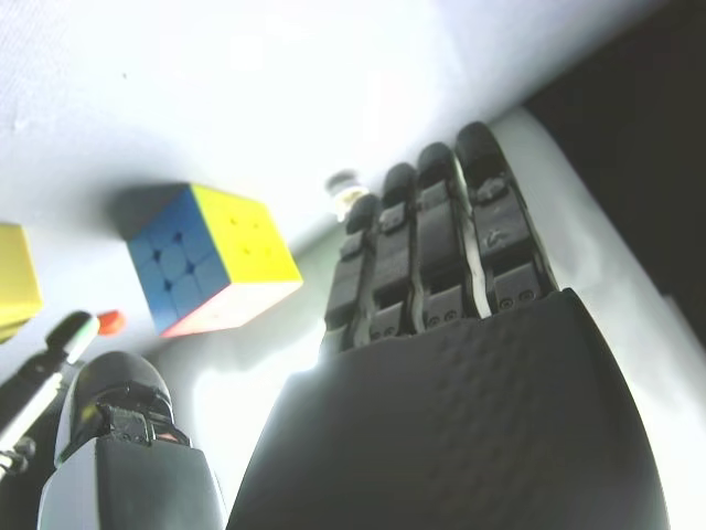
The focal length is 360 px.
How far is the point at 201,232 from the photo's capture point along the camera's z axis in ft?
0.900

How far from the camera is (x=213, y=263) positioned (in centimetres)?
27.0

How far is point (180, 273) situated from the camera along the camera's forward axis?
28.3 cm

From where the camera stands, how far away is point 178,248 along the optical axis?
0.931 feet

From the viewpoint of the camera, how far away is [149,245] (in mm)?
296

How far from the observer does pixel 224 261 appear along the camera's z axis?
267 millimetres

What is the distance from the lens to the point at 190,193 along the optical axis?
10.98 inches

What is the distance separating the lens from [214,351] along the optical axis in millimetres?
588
